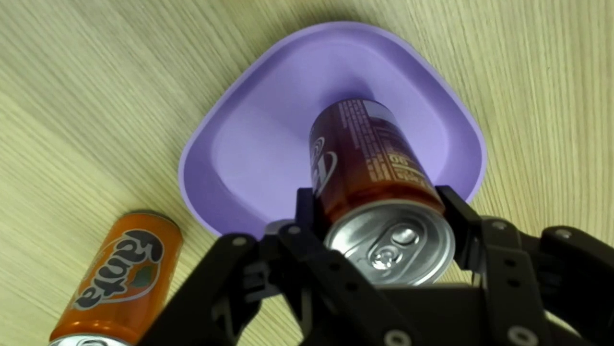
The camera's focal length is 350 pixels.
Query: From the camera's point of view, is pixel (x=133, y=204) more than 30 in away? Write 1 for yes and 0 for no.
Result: 0
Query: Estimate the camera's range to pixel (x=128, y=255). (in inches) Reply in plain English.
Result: The camera sees pixel (x=128, y=255) at a depth of 9.4 in.
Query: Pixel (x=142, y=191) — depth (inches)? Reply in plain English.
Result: The depth of pixel (x=142, y=191) is 10.6 in.
